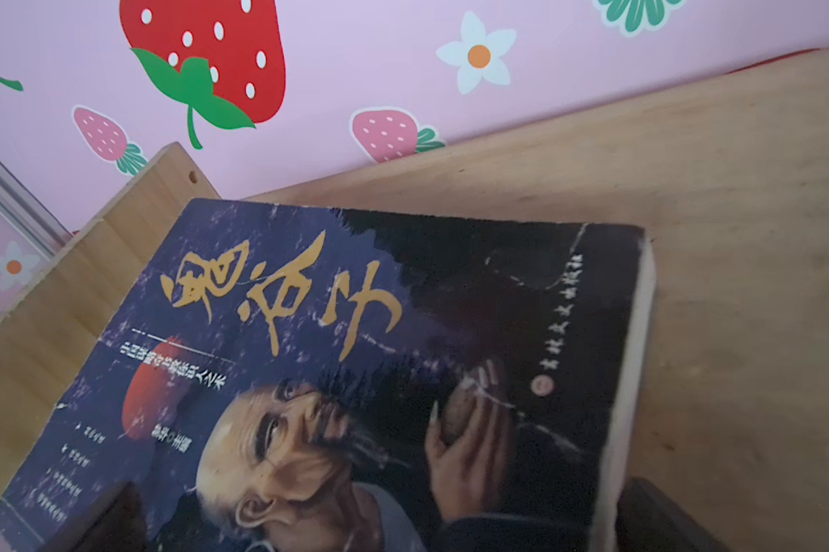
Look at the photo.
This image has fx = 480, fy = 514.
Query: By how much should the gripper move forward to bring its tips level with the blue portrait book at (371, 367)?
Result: 6.4 cm
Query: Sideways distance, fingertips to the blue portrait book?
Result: left 0.4 cm
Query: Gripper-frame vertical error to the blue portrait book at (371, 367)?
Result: down 2.1 cm
